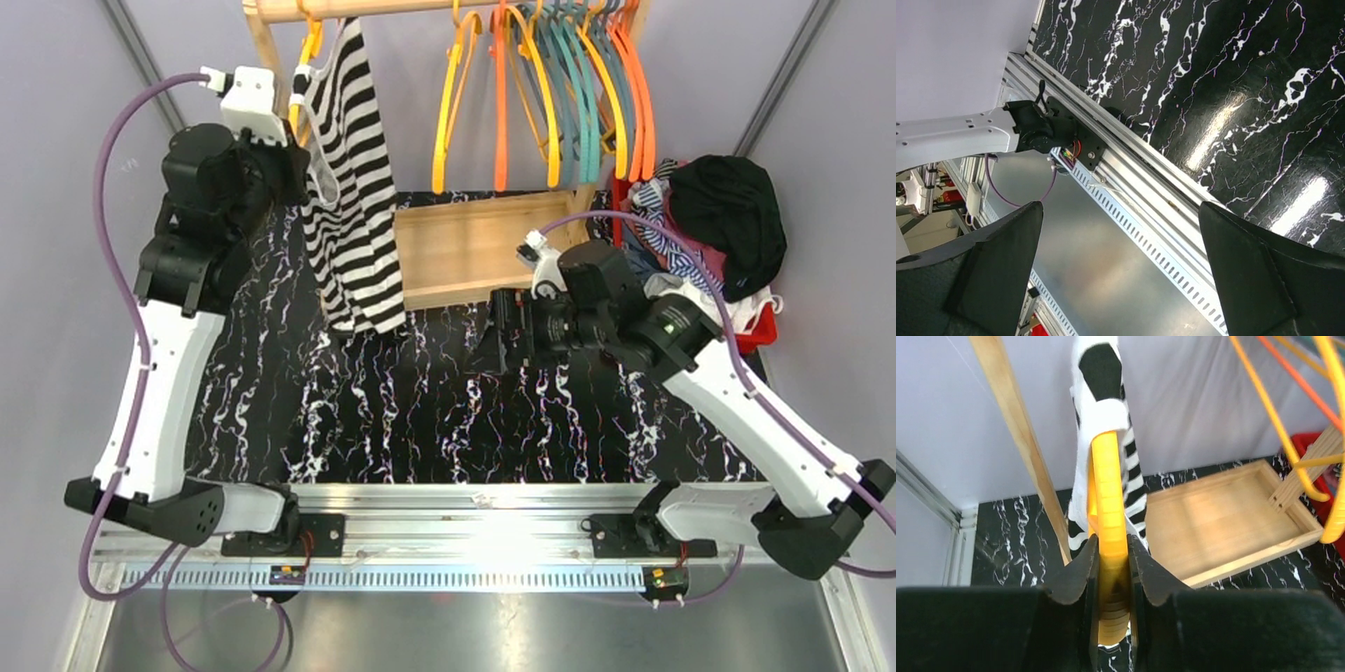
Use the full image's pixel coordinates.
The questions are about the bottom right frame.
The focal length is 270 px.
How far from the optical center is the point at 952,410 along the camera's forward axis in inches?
19.35

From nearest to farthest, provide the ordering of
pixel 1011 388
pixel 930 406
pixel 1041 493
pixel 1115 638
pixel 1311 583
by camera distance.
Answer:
pixel 1115 638 < pixel 1011 388 < pixel 1041 493 < pixel 930 406 < pixel 1311 583

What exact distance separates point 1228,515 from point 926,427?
68.1cm

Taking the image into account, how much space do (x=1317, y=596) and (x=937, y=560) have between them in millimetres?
749

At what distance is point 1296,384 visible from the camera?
596 mm

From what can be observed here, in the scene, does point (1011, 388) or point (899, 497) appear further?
point (899, 497)

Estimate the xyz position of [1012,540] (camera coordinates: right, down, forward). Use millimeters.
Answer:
(-266, 83, 662)

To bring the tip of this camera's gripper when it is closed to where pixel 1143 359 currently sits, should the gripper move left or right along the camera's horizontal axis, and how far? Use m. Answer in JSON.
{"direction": "right", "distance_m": 0.040}

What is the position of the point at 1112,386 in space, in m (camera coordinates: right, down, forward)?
(-0.004, -0.051, 0.115)

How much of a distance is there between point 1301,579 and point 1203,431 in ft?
1.322

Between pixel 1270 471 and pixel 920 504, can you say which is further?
pixel 1270 471

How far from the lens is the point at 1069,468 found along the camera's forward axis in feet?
2.246

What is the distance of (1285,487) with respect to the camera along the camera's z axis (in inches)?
25.27

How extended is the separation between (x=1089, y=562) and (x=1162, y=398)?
525 millimetres

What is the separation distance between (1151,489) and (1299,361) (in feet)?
1.381

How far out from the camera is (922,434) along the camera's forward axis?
0.519 m

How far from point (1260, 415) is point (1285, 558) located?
346 mm

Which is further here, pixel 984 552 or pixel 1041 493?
pixel 984 552

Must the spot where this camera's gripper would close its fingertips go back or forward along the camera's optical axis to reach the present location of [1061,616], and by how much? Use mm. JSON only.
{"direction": "back", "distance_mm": 102}

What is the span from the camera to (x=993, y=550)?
2.129 ft

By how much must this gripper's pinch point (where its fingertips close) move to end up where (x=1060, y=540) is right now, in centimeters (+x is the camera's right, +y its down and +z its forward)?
(-8.9, 3.1, 26.3)

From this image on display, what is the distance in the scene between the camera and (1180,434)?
65.7 cm

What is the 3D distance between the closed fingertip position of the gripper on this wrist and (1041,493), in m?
0.184

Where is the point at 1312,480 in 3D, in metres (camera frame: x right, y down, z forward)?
(0.401, -0.055, 0.568)

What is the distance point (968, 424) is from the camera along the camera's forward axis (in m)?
0.522

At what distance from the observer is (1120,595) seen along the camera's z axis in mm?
114

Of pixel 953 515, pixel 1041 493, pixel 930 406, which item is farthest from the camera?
pixel 953 515
